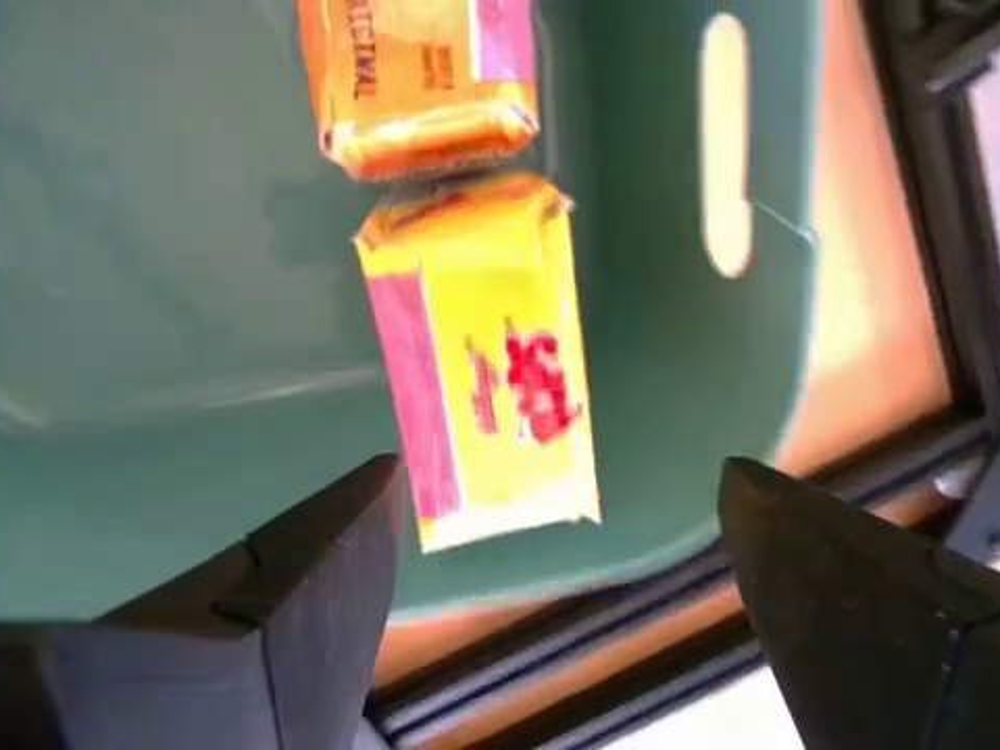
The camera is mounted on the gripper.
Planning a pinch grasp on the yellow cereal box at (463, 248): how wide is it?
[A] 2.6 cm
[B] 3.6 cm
[B] 3.6 cm
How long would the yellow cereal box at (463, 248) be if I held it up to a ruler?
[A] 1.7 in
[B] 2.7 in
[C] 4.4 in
[B] 2.7 in
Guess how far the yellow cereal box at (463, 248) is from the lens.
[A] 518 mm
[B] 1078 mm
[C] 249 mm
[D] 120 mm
[D] 120 mm
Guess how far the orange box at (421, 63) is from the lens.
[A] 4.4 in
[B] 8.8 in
[A] 4.4 in
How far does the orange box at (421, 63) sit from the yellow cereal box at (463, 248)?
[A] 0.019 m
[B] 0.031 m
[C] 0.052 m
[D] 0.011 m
[B] 0.031 m
